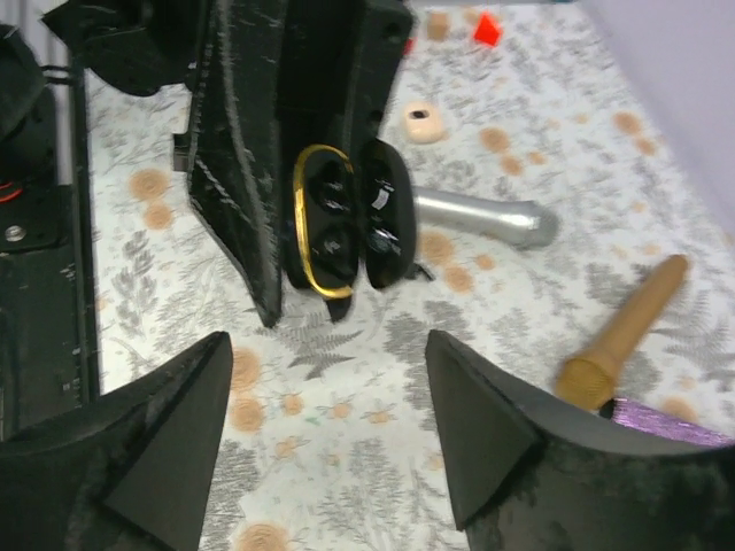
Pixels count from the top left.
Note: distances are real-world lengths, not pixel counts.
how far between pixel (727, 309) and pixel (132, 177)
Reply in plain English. The direct distance between pixel (727, 309) and pixel (132, 177) works out to 65.8 centimeters.
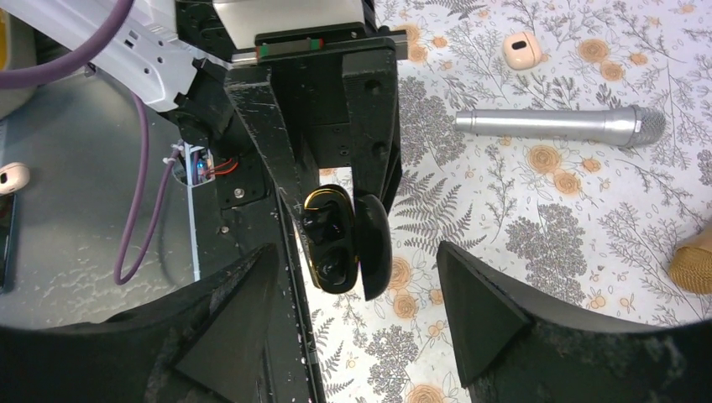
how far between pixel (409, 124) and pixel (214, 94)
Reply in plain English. The direct distance between pixel (409, 124) and pixel (214, 94) works out to 25.4 centimeters.
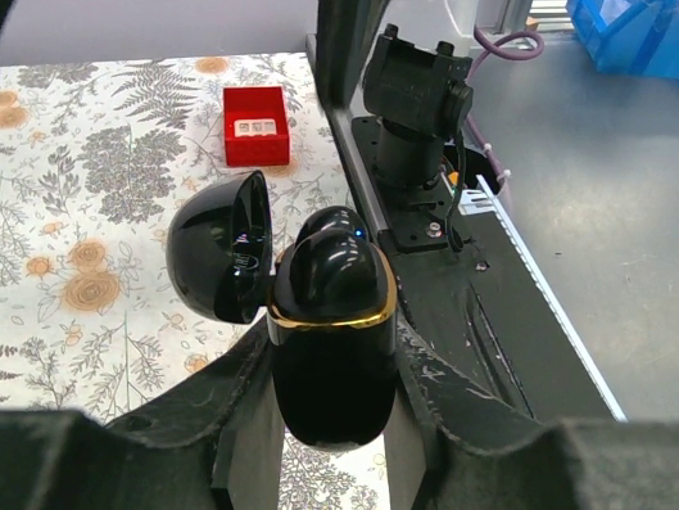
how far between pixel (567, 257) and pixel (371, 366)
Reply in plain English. The direct distance between pixel (567, 257) and pixel (371, 366) works out to 45.8 centimeters.
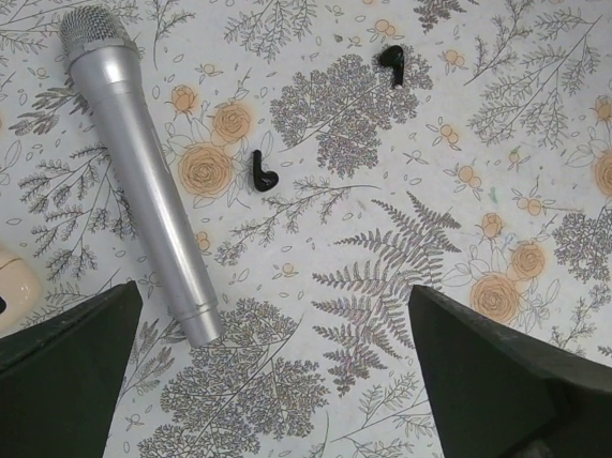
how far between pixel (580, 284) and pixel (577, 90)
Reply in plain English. The direct distance between pixel (580, 284) and pixel (577, 90) works out to 15.6 centimeters.
